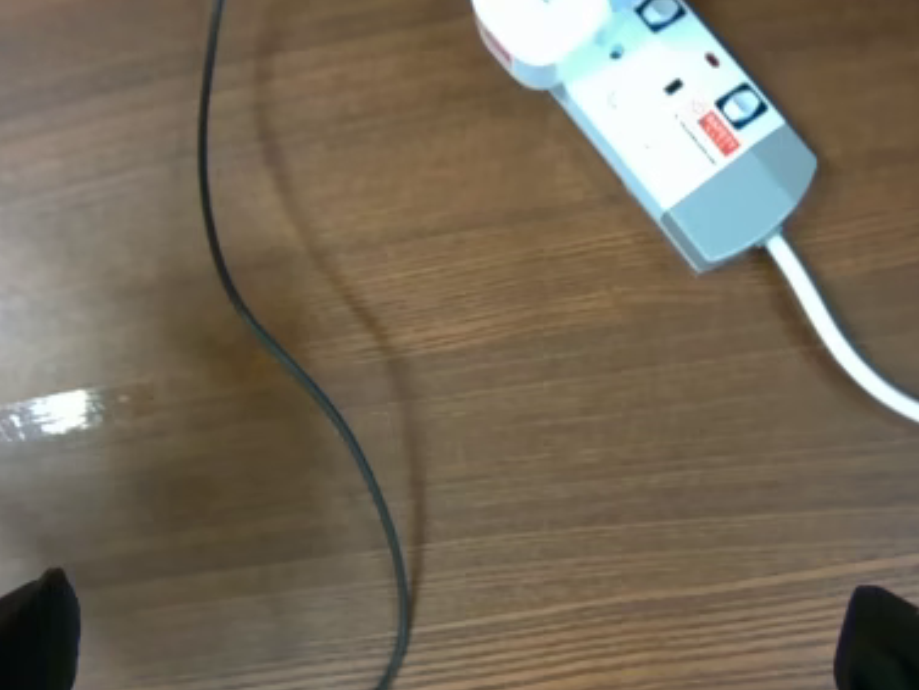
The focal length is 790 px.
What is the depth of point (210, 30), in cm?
38.2
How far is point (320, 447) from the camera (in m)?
0.358
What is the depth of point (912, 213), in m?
0.341
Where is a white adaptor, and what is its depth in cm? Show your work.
Position in the image: (598, 37)
Edge pixels: (559, 100), (684, 3)
Span in pixels = sqrt((684 - 559)**2 + (100 - 3)**2) = 158 px
True span ~ 6.7 cm
Depth = focal length * true span / span in pixels = 790 * 6.7 / 158 = 33.5 cm
